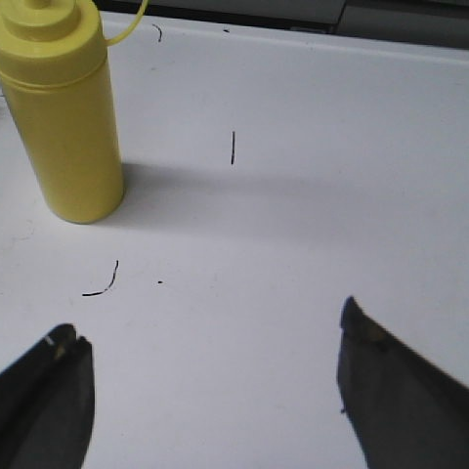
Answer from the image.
[request] Is the yellow bottle at (46,44) leftward or rightward of the gripper? Tell me briefly.
[reply] Easy: left.
[request] If we only count the gripper's forward direction, how far is the yellow bottle at (46,44) from the fingertips? Tell me briefly.
[reply] Around 16.2 centimetres to go.
[request] For the hand to aim right at the yellow bottle at (46,44), up or down according to its camera? Answer in a sentence.
[reply] It's up.
